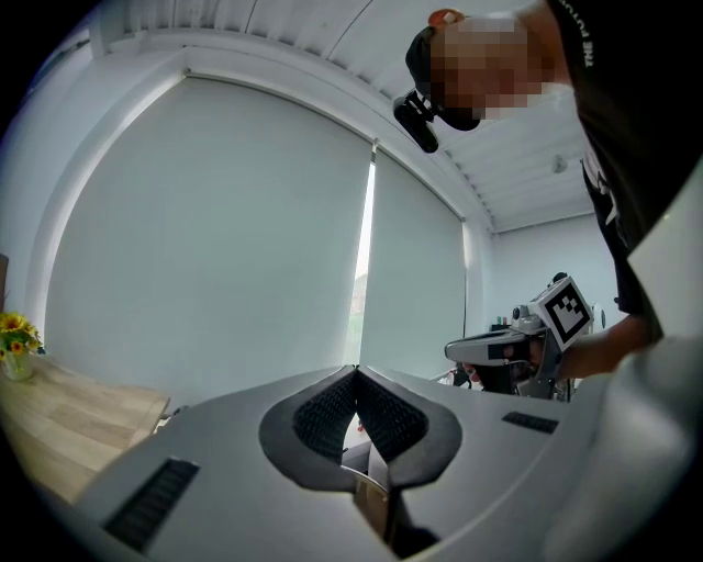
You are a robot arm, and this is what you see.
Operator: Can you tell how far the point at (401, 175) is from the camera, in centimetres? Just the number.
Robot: 139.2
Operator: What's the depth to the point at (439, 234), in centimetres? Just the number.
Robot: 167.3
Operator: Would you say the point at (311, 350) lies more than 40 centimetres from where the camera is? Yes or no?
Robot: Yes
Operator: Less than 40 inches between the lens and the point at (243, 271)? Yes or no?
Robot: Yes
